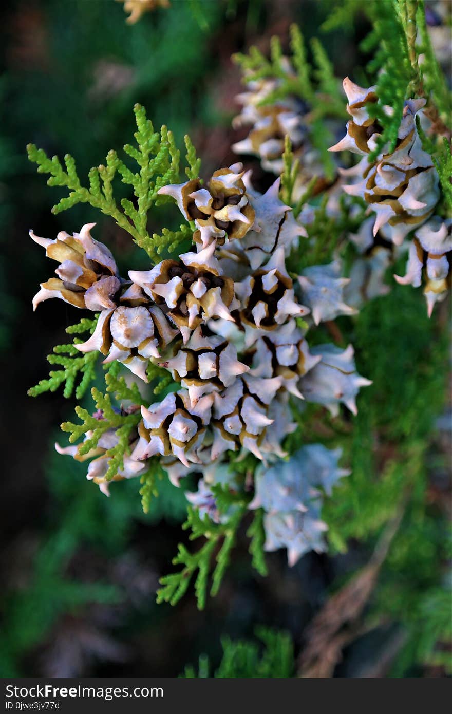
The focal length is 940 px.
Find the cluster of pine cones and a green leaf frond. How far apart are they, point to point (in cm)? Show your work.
Cluster of pine cones: pixel (255, 311), depth: about 18.7 cm
Green leaf frond: pixel (141, 180), depth: about 18.7 cm
Difference across the image: about 3.5 cm
Depth difference = 18.7 - 18.7 = 0.0 cm
Straight-line distance = sqrt(difference across the image^2 + depth difference^2) = sqrt(3.5^2 + 0.0^2) = 3.5 cm
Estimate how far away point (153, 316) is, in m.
0.177
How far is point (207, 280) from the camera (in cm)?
17.8
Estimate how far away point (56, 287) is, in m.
0.176
